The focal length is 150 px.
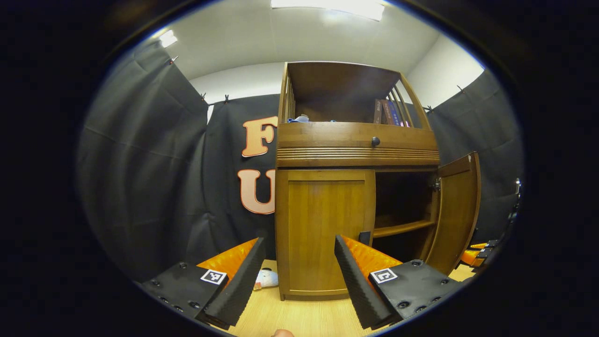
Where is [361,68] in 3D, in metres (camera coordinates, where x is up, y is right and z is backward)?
(0.586, 0.317, -0.536)

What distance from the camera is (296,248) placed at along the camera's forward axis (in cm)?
36.7

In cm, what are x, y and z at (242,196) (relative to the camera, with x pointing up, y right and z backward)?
(-18.0, -34.7, -85.2)

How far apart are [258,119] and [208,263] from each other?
1.038 m

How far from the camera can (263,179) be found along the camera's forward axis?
33.48 inches

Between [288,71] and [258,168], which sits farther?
[258,168]

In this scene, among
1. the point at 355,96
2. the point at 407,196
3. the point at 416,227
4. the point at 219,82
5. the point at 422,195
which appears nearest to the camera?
the point at 416,227

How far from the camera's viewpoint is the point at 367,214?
1.190 feet

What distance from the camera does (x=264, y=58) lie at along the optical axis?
1.516 meters

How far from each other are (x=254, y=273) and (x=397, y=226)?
19.81 inches

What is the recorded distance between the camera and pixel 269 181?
84.3 cm

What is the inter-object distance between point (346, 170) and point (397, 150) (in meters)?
0.188

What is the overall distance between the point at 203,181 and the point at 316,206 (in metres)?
0.835

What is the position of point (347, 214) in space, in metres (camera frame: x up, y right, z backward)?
(-0.132, 0.128, -0.369)

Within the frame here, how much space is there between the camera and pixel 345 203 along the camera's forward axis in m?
0.373

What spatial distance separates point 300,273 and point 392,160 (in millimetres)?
478

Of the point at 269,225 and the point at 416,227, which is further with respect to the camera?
the point at 269,225

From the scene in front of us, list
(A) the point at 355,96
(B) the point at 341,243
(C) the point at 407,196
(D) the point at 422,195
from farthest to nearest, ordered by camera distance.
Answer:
(A) the point at 355,96 → (C) the point at 407,196 → (D) the point at 422,195 → (B) the point at 341,243

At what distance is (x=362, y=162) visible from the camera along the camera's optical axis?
1.257ft

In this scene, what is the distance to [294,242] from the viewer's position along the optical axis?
0.369 metres

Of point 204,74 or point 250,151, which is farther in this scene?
point 204,74

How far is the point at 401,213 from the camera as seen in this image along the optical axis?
0.579 meters

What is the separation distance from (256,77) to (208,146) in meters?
1.220
